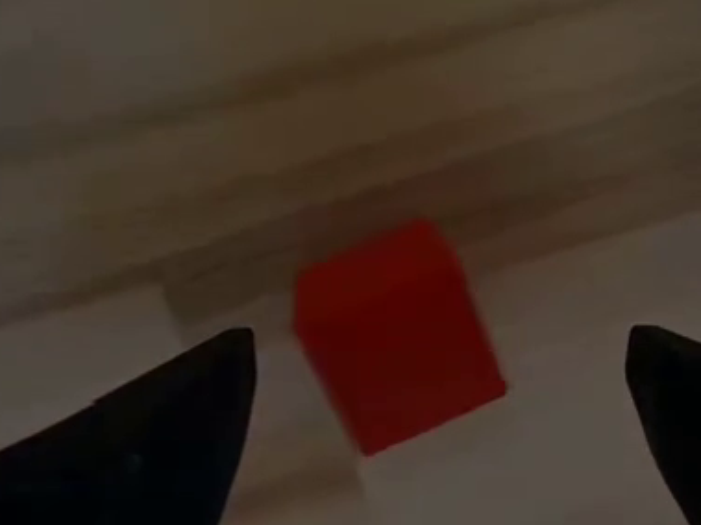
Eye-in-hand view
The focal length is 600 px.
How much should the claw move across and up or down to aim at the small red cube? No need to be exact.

0.01 metres left, 0.01 metres up

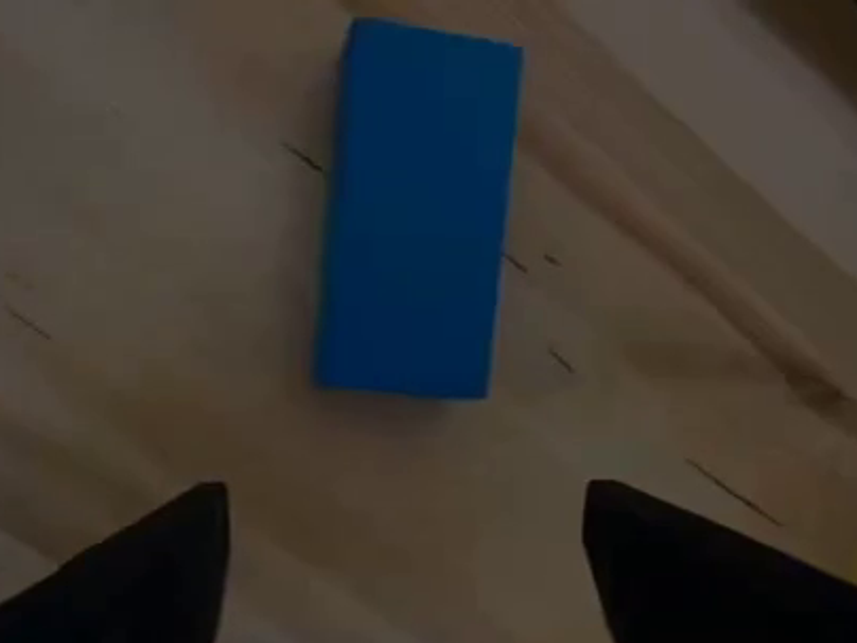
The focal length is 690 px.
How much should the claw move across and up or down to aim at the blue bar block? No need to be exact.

0.00 metres right, 0.05 metres up

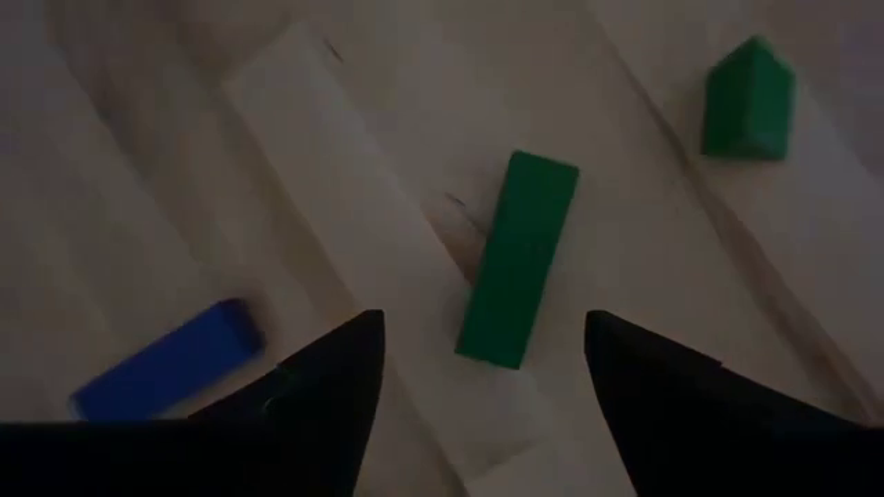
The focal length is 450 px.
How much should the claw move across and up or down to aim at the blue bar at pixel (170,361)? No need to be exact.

0.12 metres left, 0.05 metres down

